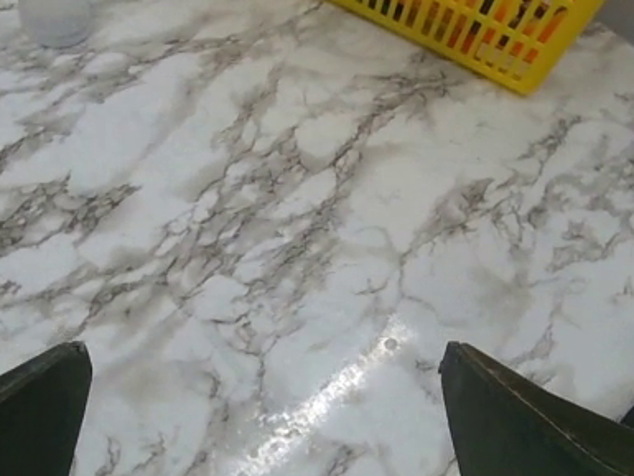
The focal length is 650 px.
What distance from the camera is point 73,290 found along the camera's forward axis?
454 millimetres

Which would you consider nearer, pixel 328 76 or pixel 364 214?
pixel 364 214

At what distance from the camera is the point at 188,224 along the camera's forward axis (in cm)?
50.4

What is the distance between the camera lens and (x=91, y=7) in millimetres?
630

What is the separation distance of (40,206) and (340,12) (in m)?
0.375

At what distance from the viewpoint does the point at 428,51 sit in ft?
2.223

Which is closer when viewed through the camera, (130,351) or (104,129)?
(130,351)

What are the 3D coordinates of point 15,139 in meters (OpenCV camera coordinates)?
(-0.248, -0.081, 0.523)

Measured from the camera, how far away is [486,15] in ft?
1.987

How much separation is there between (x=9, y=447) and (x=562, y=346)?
46.7 centimetres

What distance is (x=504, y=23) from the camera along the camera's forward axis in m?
0.603

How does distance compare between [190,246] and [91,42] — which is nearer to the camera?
[190,246]

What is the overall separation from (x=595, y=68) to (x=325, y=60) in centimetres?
29.7

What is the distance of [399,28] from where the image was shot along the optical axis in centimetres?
67.1

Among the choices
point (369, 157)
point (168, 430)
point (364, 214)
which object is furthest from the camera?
point (369, 157)

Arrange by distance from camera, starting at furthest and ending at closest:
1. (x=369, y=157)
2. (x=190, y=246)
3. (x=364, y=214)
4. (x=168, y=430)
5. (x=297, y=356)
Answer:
(x=369, y=157), (x=364, y=214), (x=190, y=246), (x=297, y=356), (x=168, y=430)

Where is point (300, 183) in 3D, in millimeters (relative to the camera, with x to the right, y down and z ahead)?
(-14, -45, 548)

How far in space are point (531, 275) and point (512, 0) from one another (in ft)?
0.798

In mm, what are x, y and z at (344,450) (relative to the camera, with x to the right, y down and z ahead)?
(19, 142, 423)

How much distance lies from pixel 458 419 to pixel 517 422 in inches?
1.41

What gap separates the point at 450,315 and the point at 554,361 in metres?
0.085

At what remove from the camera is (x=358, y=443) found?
1.402ft

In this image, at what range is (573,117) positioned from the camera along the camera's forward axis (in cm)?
65.8
